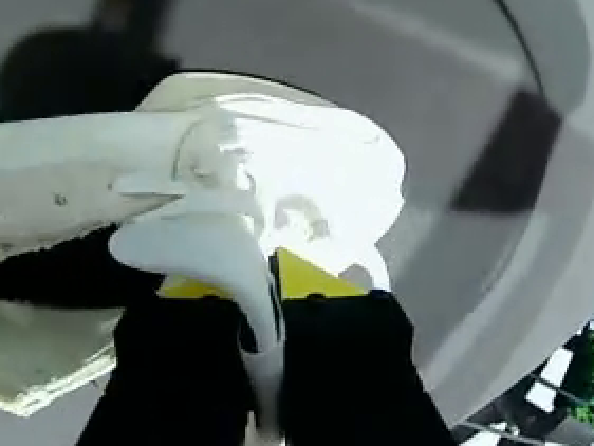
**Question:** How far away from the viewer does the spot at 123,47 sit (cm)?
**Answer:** ~17.5cm

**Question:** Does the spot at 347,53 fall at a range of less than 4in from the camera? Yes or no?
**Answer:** no

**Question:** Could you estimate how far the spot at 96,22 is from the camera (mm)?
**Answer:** ~165mm

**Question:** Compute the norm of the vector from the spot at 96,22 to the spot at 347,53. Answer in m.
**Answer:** ~0.132m

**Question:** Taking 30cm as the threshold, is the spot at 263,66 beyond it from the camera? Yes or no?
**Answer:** no

